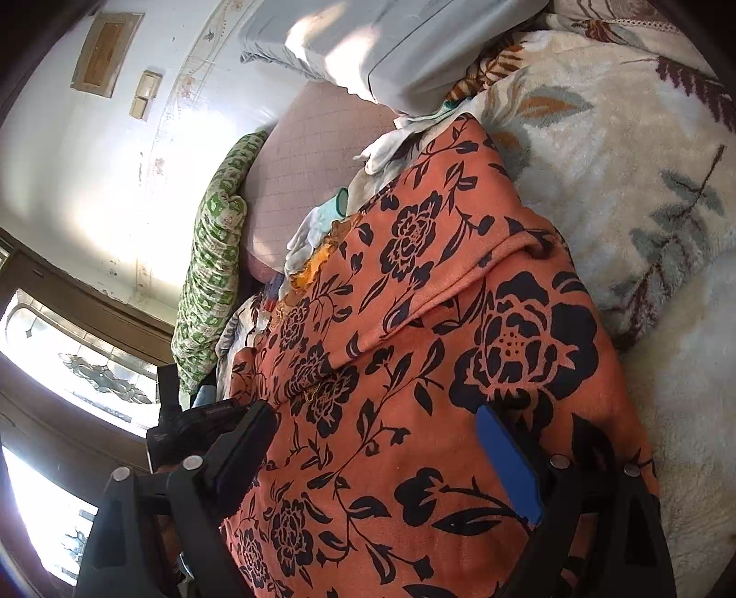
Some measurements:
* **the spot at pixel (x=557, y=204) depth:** 0.114 m
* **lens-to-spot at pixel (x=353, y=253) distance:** 0.254 m
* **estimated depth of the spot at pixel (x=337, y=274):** 0.263 m
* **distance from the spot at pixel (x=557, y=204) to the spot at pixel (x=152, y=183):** 1.145 m
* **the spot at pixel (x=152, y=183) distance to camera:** 0.685 m
